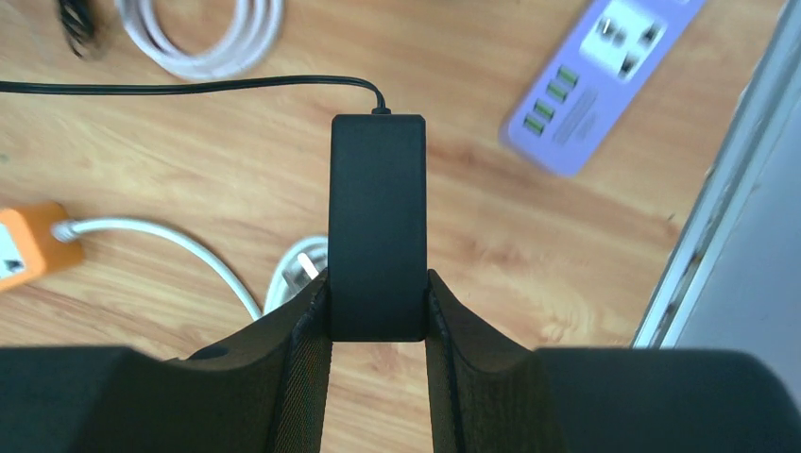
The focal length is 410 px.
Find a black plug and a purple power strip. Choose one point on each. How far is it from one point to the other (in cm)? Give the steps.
Black plug: at (378, 216), depth ≈ 12.4 cm
Purple power strip: at (604, 66), depth ≈ 22.2 cm
Difference across the image ≈ 14.7 cm
Depth difference = 22.2 - 12.4 = 9.8 cm
Total distance = √(difference across the image² + depth difference²) = √(14.7² + 9.8²) = 17.7 cm
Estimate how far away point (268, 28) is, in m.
0.255
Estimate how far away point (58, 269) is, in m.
0.277
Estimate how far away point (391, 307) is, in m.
0.121
